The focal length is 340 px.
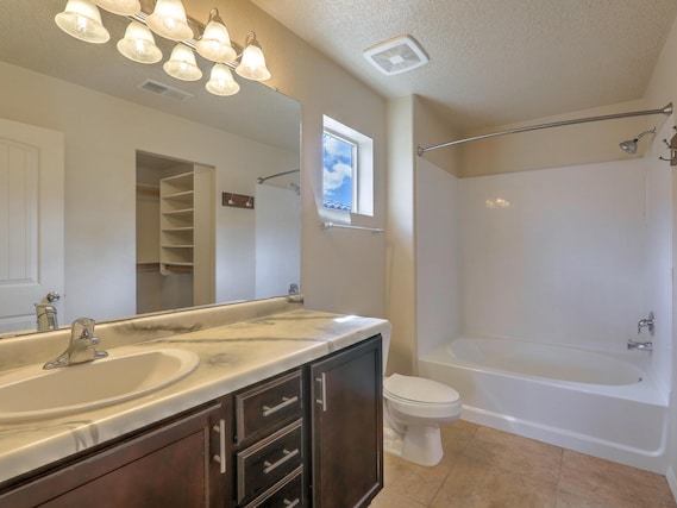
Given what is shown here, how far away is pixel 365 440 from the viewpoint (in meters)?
1.43

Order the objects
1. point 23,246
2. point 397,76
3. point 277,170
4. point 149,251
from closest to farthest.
1. point 23,246
2. point 149,251
3. point 277,170
4. point 397,76

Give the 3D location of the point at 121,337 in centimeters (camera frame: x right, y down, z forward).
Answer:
(-74, 28, 119)

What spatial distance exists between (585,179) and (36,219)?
348cm

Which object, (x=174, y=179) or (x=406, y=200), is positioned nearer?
(x=174, y=179)

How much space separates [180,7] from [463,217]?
2804mm

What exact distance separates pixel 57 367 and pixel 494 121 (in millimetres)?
3395

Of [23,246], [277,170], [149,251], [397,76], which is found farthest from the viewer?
[397,76]

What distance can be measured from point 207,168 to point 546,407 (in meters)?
2.39

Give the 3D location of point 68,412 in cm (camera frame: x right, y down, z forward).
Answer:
(-53, 31, 69)

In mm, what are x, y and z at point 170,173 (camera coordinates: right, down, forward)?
(-662, -321, 1371)

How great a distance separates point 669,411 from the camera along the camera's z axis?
1730 millimetres

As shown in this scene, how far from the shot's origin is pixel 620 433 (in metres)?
1.86

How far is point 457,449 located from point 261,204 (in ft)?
6.11

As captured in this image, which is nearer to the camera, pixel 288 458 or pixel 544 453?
pixel 288 458

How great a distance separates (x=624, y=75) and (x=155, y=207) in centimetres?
294

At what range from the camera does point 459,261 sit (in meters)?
3.31

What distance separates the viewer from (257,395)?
98 centimetres

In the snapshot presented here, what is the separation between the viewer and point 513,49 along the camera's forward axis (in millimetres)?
1926

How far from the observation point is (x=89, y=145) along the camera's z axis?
1.17 m

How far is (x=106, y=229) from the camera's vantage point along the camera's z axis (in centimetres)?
121

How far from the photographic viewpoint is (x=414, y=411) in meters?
1.85

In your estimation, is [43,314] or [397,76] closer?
[43,314]
